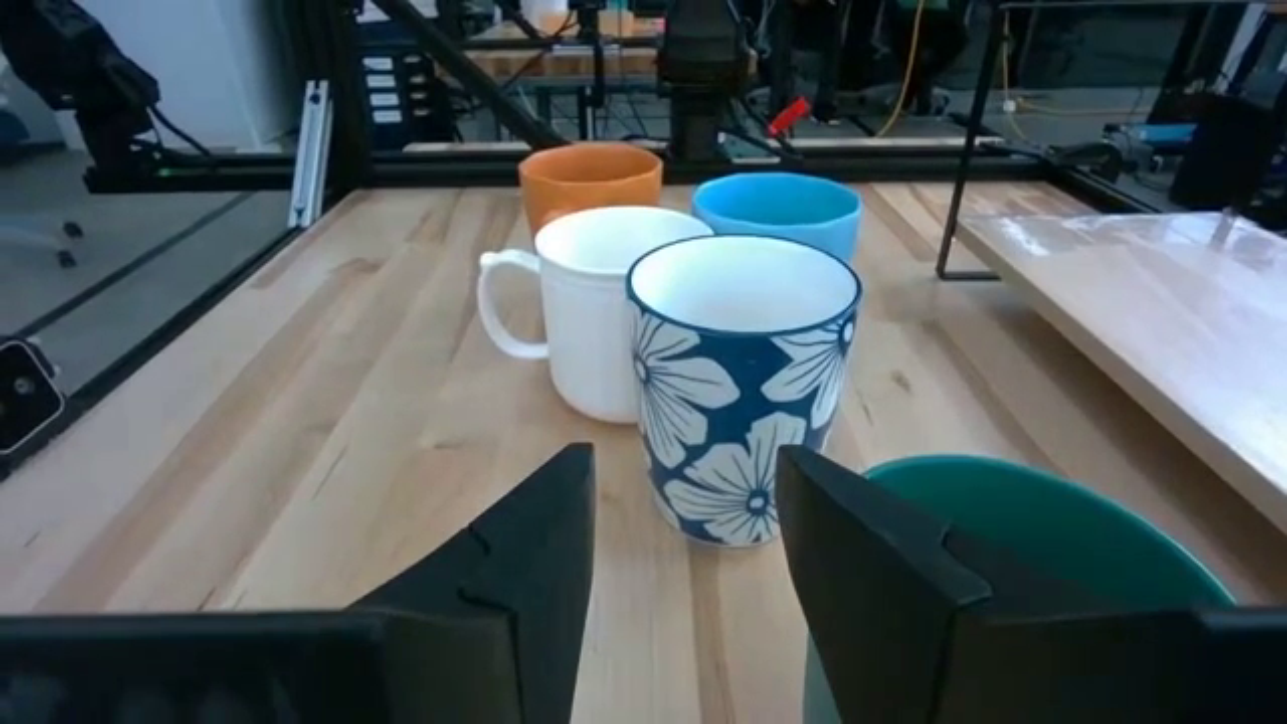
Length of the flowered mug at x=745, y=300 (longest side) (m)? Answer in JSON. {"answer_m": 0.124}
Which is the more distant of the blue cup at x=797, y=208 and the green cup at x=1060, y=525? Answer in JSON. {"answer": "blue cup"}
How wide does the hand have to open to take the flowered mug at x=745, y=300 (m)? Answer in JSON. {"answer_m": 0.069}
